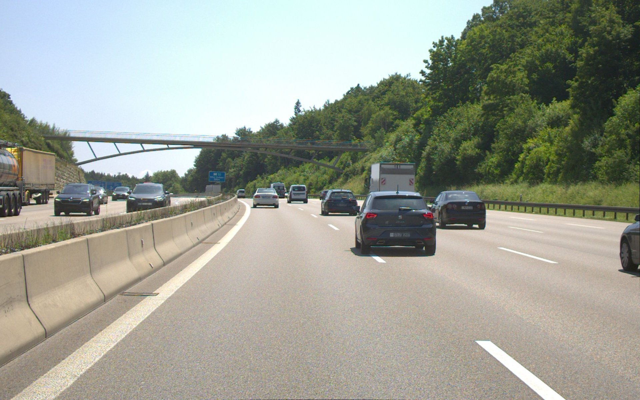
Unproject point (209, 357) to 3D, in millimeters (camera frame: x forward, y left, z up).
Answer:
(10104, 963, -1417)

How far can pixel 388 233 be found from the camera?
24068 mm

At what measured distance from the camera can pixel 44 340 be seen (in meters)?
10.6

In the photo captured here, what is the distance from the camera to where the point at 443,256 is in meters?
24.2

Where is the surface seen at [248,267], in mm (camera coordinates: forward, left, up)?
(21113, 1279, -1318)

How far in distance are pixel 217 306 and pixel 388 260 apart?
9.69 metres

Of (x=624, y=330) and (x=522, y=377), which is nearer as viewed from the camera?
(x=522, y=377)

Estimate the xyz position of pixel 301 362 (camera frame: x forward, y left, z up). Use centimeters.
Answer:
(999, 14, -145)

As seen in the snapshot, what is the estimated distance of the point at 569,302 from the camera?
15.4 metres

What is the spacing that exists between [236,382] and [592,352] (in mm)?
3612

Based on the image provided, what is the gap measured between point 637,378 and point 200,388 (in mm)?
3580

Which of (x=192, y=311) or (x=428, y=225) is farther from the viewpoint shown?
(x=428, y=225)

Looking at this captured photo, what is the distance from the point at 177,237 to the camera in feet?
78.5

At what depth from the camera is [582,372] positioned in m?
9.48

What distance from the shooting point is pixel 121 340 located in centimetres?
1117

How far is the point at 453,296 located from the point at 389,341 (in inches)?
194

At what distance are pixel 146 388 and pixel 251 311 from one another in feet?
17.8

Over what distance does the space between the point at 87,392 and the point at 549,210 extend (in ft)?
240

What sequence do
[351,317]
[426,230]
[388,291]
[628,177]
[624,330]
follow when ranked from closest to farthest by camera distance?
[624,330] → [351,317] → [388,291] → [426,230] → [628,177]

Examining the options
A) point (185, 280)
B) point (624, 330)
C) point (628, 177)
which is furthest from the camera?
point (628, 177)

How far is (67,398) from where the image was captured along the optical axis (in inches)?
321

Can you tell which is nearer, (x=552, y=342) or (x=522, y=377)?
(x=522, y=377)

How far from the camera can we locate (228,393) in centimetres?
836
